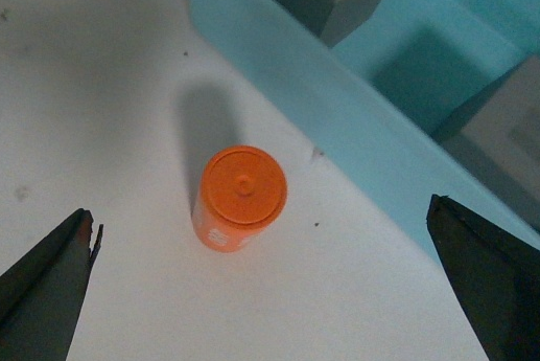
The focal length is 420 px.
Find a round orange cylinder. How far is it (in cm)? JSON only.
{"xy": [241, 198], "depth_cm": 20.9}
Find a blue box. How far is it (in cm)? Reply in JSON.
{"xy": [459, 17], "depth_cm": 38.1}
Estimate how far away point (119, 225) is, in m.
0.280
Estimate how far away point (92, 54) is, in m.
0.334
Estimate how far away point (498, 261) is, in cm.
7.8
